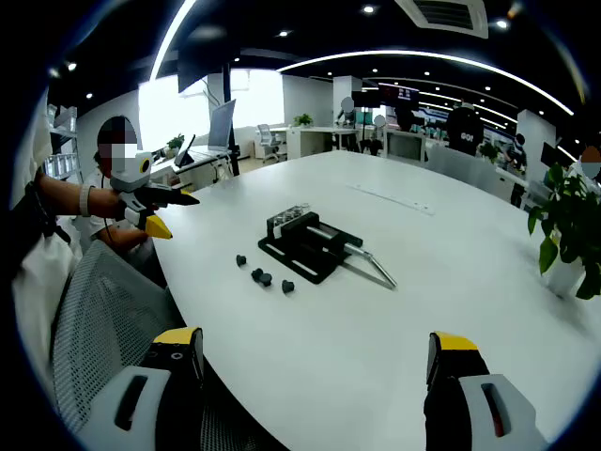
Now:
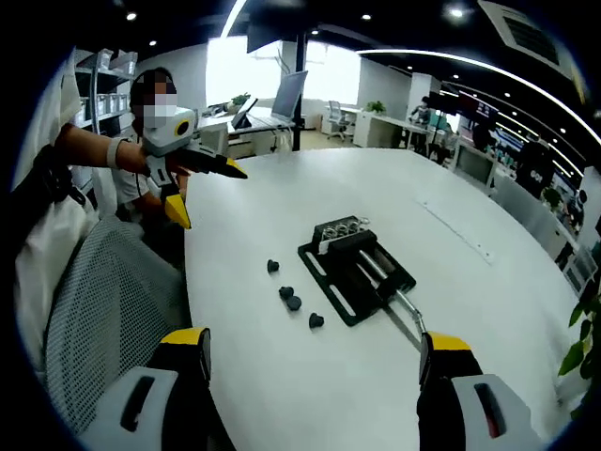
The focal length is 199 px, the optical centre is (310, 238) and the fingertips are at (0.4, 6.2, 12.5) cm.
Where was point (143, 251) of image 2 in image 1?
[129, 268]
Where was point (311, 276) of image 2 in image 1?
[274, 259]
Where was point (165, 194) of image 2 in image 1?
[145, 216]
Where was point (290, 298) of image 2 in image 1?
[262, 275]
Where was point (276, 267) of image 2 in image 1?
[244, 260]
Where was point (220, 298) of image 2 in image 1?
[203, 295]
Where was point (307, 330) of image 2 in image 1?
[282, 296]
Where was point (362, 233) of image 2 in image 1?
[306, 215]
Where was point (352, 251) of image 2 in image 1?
[301, 229]
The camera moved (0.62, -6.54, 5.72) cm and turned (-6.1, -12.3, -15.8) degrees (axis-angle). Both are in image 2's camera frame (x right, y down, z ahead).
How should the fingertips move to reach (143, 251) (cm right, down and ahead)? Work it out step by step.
Same point in image 1: (129, 268)
Lens distortion: too large to triangulate
Depth by eye ≈ 20.6 cm
Right of the camera ≈ -23.5 cm
Down from the camera ≈ 1.8 cm
Offset = (right, down, depth) − fingertips = (-23.5, 1.8, 20.6) − (0.4, 6.2, 12.5) = (-23.9, -4.4, 8.1) cm
Between the fingers? no
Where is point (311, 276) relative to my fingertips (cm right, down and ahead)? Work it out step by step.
Same point in image 1: (274, 259)
Lens distortion: small
Corrected for the turn = (274, 259) rotated by (6.1, 12.3, 15.8) degrees = (315, 233)
Disparity in y = 233 − 276 = -43 px
Pixels from centre = 233 − 238 = -5 px
Depth = (focal length × move down − pixels from centre × move ahead) ÷ disparity = (199 × (-6.54) − (-5) × 5.72) ÷ (-43) = (-1301.46 − (-28.6)) ÷ (-43) = -1272.86 ÷ (-43) = 29.6 cm
Right of the camera = (x − centre x) × depth ÷ focal length = (311 − 310) × 29.6 ÷ 199 = 0.1 cm
Down from the camera = (y − centre y) × depth ÷ focal length = (276 − 238) × 29.6 ÷ 199 = 5.7 cm
Offset = (right, down, depth) − fingertips = (0.1, 5.7, 29.6) − (0.4, 6.2, 12.5) = (-0.3, -0.5, 17.1) cm
Between the fingers? no
